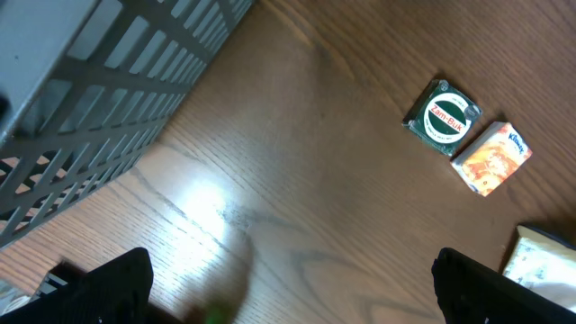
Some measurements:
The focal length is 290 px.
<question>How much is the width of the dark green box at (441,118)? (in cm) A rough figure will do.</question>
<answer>approx. 6 cm</answer>
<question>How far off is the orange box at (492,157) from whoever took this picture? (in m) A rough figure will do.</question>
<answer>approx. 0.33 m</answer>
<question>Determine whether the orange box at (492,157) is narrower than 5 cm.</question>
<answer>no</answer>
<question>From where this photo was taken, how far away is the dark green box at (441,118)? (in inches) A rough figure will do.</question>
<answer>approx. 13 in</answer>
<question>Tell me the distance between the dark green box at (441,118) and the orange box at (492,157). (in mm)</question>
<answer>approx. 75 mm</answer>
